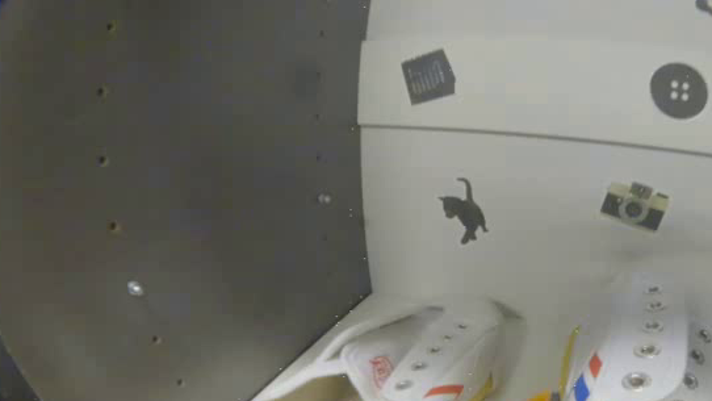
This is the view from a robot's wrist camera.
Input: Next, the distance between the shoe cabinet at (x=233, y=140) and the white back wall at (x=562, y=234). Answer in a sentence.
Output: The 3D distance between the shoe cabinet at (x=233, y=140) and the white back wall at (x=562, y=234) comes to 0.214 m.
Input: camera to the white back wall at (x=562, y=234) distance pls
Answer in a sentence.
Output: The white back wall at (x=562, y=234) has a depth from the camera of 0.246 m.
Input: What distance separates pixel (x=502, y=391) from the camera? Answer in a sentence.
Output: The range from the camera to pixel (x=502, y=391) is 0.209 m.
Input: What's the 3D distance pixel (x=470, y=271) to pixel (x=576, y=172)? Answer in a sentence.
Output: The distance from pixel (x=470, y=271) to pixel (x=576, y=172) is 0.112 m.
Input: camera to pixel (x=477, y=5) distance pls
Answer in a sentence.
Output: The image puts pixel (x=477, y=5) at a depth of 0.246 m.
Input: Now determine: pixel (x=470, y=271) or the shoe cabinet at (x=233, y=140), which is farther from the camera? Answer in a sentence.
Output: Depth comparison of pixel (x=470, y=271) and the shoe cabinet at (x=233, y=140): the farther is pixel (x=470, y=271).
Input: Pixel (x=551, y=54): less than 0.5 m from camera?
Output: yes
